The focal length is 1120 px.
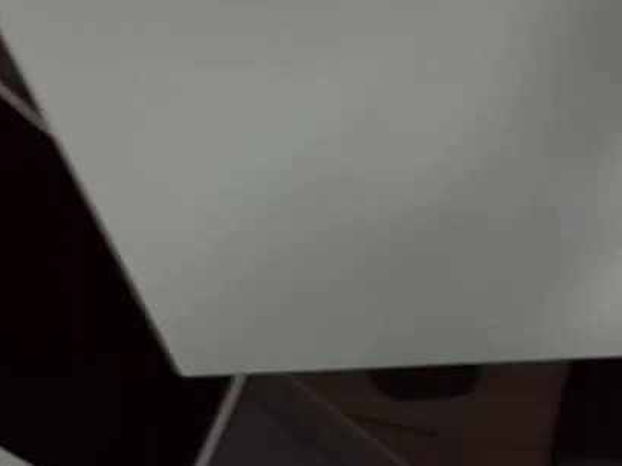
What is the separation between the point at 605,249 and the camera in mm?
583

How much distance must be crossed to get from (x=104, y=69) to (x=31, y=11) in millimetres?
41

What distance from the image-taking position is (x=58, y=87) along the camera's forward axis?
615 millimetres

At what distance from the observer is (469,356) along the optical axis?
65.7 centimetres

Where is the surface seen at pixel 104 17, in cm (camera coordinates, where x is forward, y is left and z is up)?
(58.0, 9.4, 10.2)

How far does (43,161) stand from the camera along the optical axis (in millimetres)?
1444

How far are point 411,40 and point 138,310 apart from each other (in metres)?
0.958

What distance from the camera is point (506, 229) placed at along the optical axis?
592 mm

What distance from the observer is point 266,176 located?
0.614 m

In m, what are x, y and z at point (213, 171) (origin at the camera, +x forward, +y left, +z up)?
(0.622, 0.049, 0.032)

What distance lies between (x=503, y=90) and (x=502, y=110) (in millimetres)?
11

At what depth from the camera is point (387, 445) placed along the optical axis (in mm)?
1884

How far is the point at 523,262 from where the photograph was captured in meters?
0.602

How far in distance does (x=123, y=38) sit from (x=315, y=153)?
0.105 meters

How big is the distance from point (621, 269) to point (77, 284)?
922mm

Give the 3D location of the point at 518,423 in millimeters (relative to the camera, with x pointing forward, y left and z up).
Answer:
(1792, -334, -311)

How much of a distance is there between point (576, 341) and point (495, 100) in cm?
16.3

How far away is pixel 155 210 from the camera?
65.1 cm
